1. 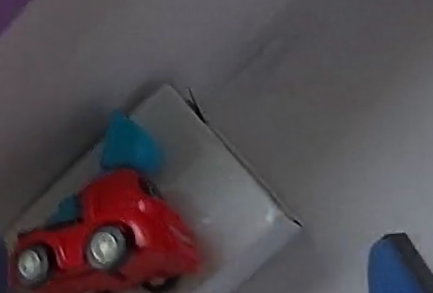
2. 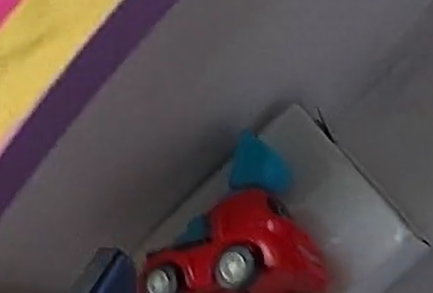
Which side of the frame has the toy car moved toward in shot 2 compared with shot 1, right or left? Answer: right
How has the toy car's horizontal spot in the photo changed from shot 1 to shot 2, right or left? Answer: right
